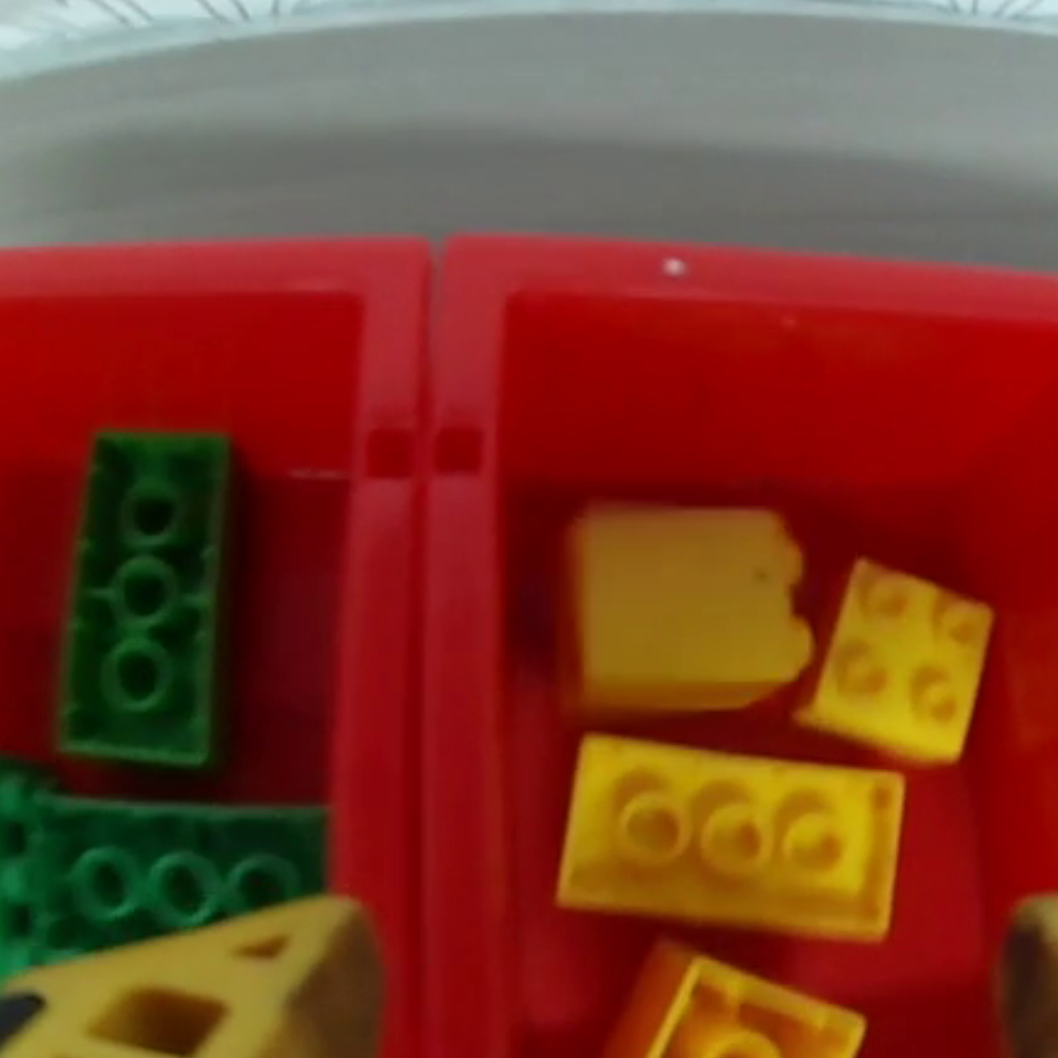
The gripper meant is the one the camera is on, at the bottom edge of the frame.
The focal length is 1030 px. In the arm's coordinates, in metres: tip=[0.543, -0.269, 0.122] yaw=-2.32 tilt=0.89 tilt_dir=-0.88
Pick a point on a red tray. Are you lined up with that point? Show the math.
Red tray: at (428, 365)
Going straight down, the gripper lands at: (583, 923)
Error right in the picture ≈ -0.032 m
Error up in the picture ≈ 0.077 m
Picture right, in the arm's axes = (cos(yaw), sin(yaw)) = (cos(-2.32), sin(-2.32)) = (-0.681, -0.732)
Picture up, in the arm's axes = (-sin(yaw), cos(yaw)) = (0.732, -0.681)
Move = error right × picture right + error up × picture up = -0.032 × (-0.681, -0.732) + 0.077 × (0.732, -0.681) = (0.078, -0.029) m
New position = tip + move = (0.543, -0.269) + (0.078, -0.029) = (0.621, -0.298) m
Length of the move = √(0.078² + (-0.029)²) = 0.083 m
Lined up (within 0.02 m)? 0.083 ≥ 0.02, so no
